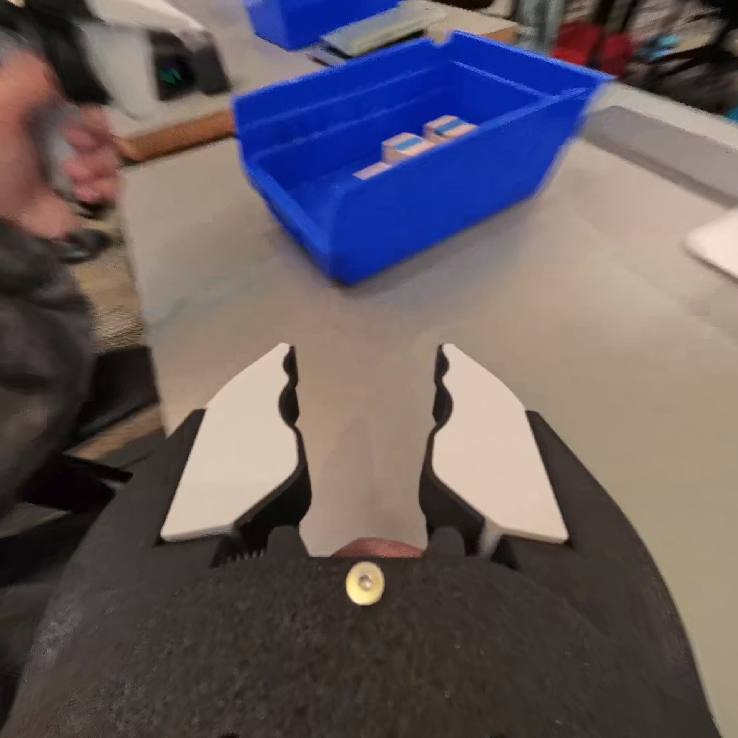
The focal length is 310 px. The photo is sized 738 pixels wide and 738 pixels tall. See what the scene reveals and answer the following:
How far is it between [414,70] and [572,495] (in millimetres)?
488

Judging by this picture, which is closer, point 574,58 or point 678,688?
point 678,688

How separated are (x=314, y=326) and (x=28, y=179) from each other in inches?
8.45

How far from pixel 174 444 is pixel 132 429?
1202 millimetres

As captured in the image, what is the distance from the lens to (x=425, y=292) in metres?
0.294

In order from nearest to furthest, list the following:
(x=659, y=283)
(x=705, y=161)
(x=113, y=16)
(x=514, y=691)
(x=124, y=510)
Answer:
(x=514, y=691), (x=124, y=510), (x=113, y=16), (x=659, y=283), (x=705, y=161)

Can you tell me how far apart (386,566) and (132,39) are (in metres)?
0.318

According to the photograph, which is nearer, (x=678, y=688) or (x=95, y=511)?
(x=678, y=688)

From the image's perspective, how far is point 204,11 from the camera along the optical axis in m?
0.845

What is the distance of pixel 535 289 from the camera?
0.943ft

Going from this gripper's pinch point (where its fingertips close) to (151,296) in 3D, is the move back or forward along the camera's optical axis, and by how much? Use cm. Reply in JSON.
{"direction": "forward", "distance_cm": 16.8}

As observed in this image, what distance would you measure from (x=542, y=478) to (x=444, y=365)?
51 millimetres

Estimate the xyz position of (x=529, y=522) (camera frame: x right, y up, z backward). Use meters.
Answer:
(0.032, -0.031, -0.062)

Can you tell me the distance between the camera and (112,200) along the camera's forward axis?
0.254m

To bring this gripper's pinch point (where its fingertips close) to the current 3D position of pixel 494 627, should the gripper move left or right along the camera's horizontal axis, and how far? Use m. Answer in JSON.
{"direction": "right", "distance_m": 0.019}

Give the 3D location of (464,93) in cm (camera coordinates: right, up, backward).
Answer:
(11.9, 34.2, -38.4)

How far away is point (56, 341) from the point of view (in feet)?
0.792

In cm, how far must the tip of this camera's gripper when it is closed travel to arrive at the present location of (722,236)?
39.7

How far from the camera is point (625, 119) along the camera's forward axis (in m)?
0.440

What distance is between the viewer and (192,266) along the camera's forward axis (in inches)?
13.13

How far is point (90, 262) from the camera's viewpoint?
4.899ft

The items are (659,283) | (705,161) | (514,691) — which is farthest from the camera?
(705,161)

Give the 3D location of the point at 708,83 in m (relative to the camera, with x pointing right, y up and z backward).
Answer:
(2.026, 1.701, -1.845)

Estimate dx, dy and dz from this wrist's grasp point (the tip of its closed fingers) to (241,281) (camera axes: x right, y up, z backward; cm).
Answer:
(-13.0, 8.0, -17.3)

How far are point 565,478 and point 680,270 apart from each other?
0.347 m

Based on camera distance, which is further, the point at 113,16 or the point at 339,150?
the point at 339,150

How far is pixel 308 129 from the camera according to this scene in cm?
35.1
